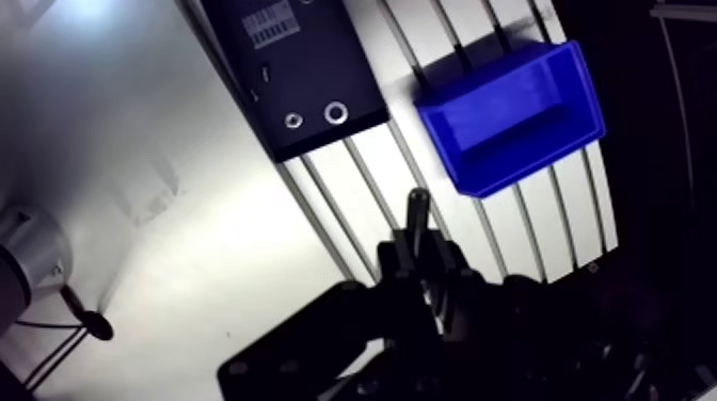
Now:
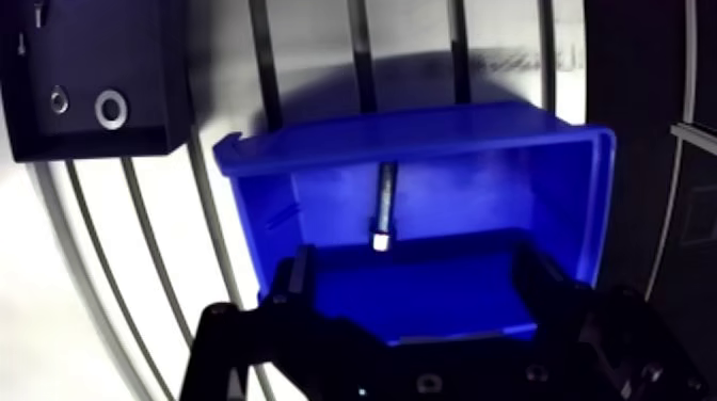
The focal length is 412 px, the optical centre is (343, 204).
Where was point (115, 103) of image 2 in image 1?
[338, 108]
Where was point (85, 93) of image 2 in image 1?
[314, 109]
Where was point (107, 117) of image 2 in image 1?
[334, 118]
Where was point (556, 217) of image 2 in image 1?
[571, 87]
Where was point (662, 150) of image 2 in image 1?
[650, 34]
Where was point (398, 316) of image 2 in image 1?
[522, 157]
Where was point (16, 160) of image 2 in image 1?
[276, 163]
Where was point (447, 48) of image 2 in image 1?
[492, 30]
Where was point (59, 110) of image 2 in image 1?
[295, 125]
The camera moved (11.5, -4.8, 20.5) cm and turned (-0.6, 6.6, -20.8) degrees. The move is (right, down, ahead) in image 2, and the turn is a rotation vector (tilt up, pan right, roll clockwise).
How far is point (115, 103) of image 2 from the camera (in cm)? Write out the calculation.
Same point in image 1: (338, 108)
Lens distortion: too large to triangulate
Depth by eye ≈ 20.6 cm
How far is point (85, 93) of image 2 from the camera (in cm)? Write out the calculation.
Same point in image 1: (314, 109)
Lens distortion: too large to triangulate
Depth by eye ≈ 20.4 cm
